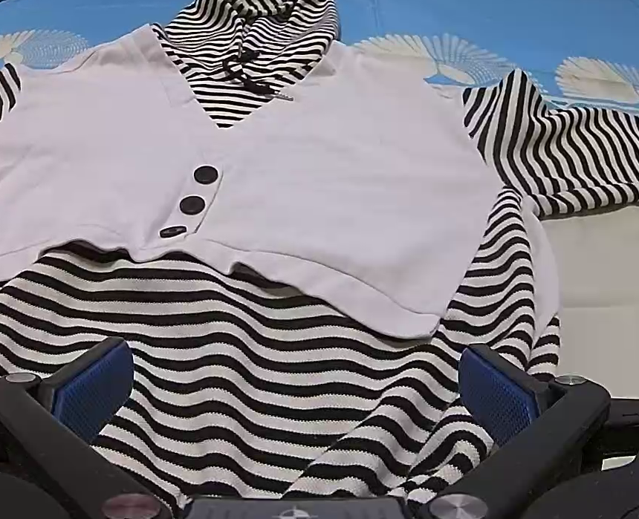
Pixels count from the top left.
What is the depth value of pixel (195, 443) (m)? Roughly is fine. 0.28
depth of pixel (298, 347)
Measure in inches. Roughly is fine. 13
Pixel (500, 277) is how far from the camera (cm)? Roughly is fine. 37
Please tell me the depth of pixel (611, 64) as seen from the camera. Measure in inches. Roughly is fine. 28
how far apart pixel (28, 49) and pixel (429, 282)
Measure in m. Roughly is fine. 0.66
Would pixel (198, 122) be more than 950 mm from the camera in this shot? nope
